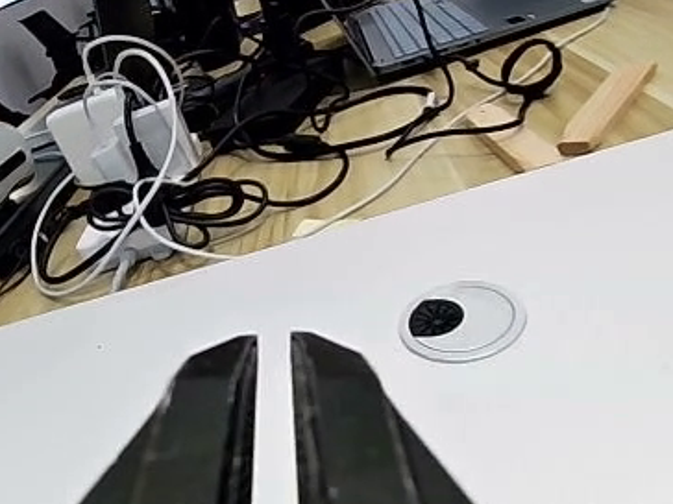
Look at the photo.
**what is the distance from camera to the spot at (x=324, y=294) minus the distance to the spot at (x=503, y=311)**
5.1 centimeters

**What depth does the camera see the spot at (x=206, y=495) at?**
5.9 centimeters

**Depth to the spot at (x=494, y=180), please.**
40.2 centimeters

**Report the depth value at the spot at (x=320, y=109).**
61.8 centimeters

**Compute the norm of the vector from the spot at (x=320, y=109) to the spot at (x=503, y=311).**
39.6 centimeters

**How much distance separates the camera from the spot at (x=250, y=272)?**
37.3 centimeters

